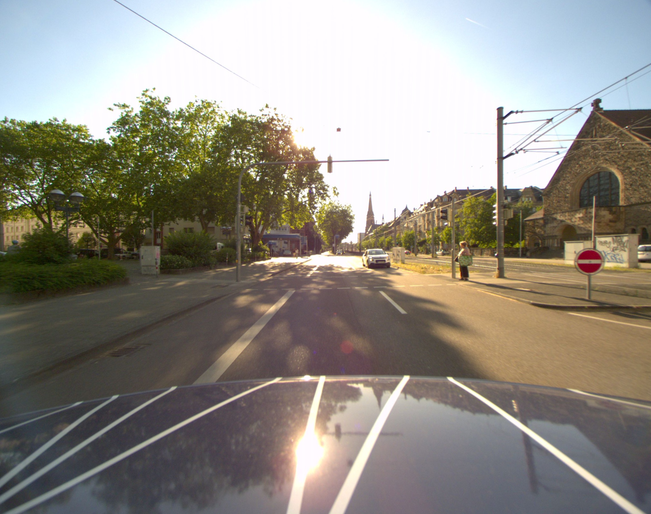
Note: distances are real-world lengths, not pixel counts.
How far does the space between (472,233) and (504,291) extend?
48.8m

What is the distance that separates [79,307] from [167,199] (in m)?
29.8

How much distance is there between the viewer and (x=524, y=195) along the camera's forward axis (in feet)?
260

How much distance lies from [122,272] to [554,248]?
166ft

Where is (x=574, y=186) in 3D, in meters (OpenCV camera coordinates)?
(37.92, -10.73, 37.94)

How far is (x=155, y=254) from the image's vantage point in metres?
13.4

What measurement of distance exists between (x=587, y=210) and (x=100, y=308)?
158 ft

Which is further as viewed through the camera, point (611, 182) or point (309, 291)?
point (611, 182)

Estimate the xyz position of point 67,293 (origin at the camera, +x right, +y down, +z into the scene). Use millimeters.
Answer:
(-8195, 1161, 7802)

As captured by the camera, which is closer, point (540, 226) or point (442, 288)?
point (442, 288)

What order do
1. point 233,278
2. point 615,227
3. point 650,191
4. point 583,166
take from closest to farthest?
point 233,278 → point 650,191 → point 615,227 → point 583,166

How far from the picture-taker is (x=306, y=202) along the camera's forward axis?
127 feet

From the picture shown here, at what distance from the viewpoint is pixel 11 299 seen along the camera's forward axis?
6406mm

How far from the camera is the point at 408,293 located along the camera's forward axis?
338 inches

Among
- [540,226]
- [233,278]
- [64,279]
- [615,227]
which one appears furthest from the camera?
[540,226]

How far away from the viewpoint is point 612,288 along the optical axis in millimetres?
9039

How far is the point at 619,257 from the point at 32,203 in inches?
2719

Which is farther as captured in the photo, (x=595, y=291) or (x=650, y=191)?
(x=650, y=191)

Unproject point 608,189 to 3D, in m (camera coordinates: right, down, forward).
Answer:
(38.31, -9.22, 33.84)

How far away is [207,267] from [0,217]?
5984 cm

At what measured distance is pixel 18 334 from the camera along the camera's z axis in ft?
15.0

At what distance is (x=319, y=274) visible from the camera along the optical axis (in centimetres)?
1602

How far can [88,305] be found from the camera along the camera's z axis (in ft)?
22.4
